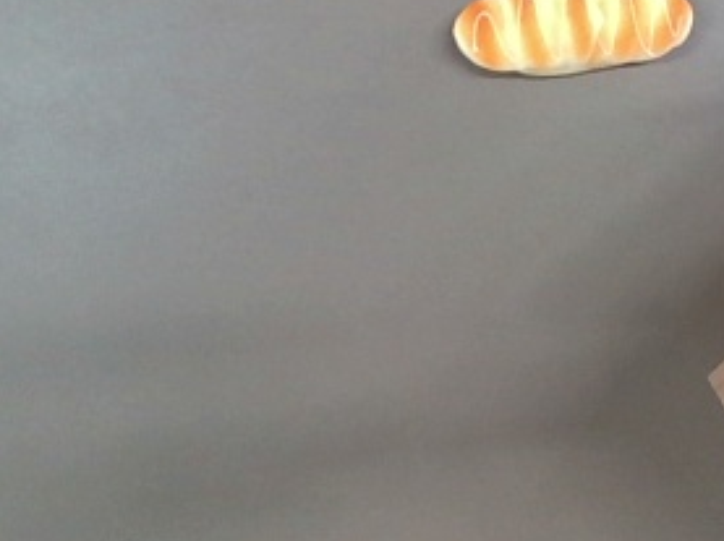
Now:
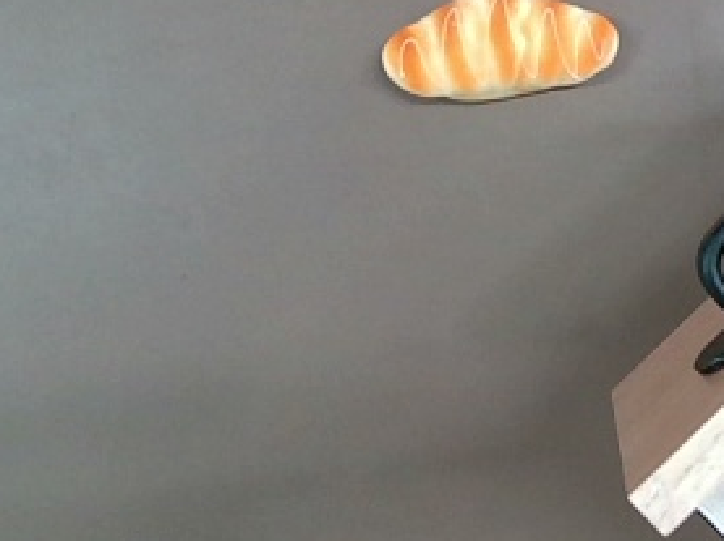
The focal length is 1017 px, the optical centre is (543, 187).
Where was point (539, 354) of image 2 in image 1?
[605, 330]
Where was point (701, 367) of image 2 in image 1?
out of view
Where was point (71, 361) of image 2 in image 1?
[133, 333]
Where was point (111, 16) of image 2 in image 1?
out of view
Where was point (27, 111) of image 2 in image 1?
[87, 79]
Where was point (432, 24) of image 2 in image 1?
out of view
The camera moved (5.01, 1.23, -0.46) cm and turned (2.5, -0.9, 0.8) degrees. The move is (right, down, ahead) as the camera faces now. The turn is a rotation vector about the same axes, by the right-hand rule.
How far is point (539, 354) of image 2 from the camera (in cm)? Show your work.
In image 1: (605, 330)
Lens distortion: small
With the camera's turn undone = (605, 330) rotated by (-2.5, 0.9, -0.8) degrees = (624, 375)
Parallax in x = 624 − 539 = 85 px
Pixels from centre = 624 − 543 = 81 px
Depth = (focal length × move right − pixels from centre × move ahead) ÷ parallax = (1017 × 5.01 − 81 × (-0.46)) ÷ 85 = (5095.17 − (-37.26)) ÷ 85 = 5132.43 ÷ 85 = 60.4 cm
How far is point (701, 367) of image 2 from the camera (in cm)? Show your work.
In image 1: out of view, so can't triangulate
Depth ≈ 34.0 cm
